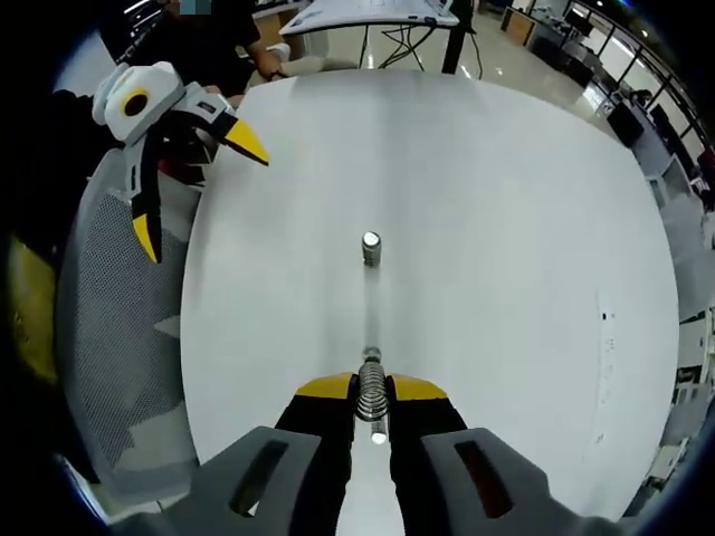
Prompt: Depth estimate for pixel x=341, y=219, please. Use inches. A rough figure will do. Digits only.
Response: 10

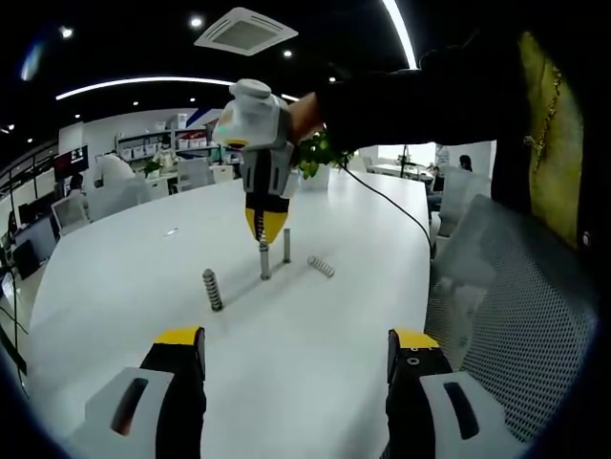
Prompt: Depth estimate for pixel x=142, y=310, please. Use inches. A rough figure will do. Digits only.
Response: 8

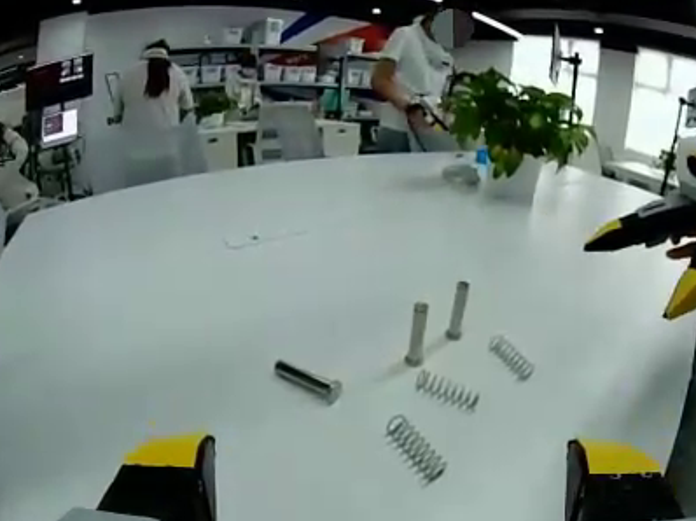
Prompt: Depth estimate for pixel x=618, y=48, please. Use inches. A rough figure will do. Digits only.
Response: 136

